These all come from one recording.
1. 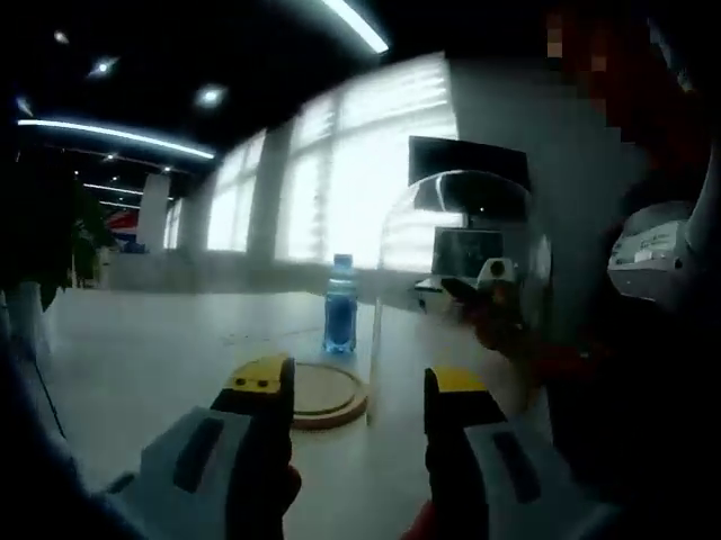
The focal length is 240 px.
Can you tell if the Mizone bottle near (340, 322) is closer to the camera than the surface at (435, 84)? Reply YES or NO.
YES.
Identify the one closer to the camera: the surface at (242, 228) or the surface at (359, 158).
The surface at (359, 158).
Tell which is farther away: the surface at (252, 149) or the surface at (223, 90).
The surface at (252, 149).
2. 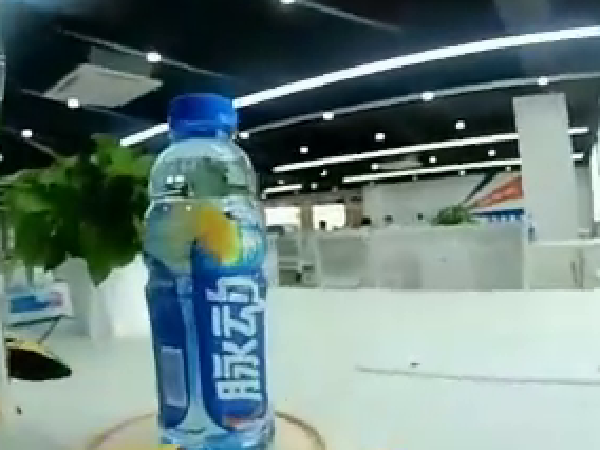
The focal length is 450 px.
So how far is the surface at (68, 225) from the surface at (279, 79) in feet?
Approximately 13.3 feet.
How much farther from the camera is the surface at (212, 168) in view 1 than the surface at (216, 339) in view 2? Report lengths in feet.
11.9 feet.
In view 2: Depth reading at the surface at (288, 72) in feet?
Approximately 13.9 feet.
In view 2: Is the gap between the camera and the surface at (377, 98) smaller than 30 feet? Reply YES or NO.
YES.
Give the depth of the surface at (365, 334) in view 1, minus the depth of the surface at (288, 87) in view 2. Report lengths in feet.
-12.1 feet.
